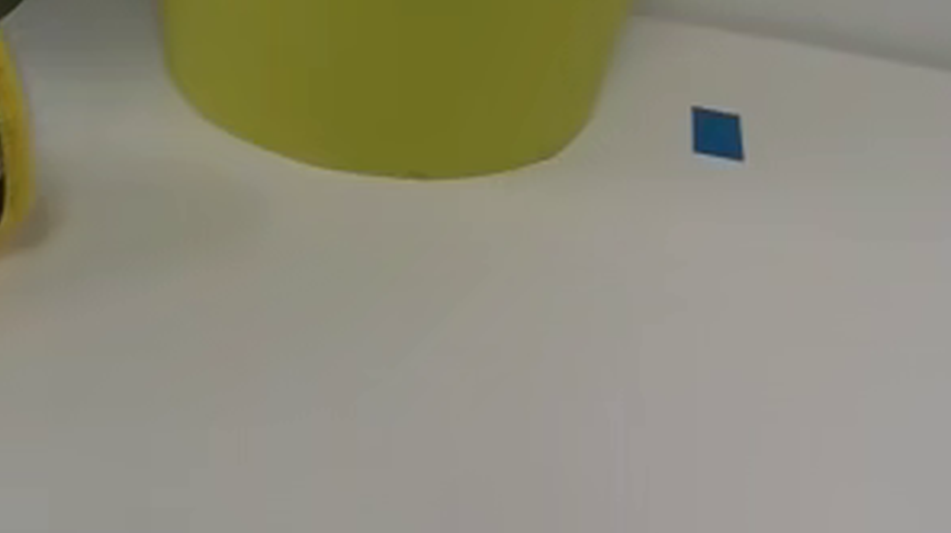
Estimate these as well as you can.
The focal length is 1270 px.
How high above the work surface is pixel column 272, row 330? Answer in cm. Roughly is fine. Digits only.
0
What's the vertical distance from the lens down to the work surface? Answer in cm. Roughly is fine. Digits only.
21
